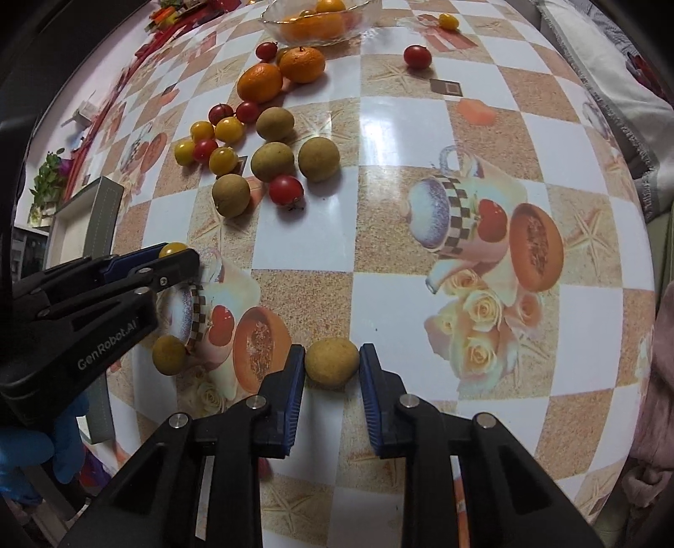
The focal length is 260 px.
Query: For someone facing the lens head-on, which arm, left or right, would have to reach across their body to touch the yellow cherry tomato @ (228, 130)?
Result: Left.
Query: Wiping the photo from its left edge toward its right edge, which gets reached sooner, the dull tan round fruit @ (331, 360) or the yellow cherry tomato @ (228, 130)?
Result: The yellow cherry tomato.
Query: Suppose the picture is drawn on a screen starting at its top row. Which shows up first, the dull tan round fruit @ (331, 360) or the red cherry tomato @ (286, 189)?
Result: The red cherry tomato.
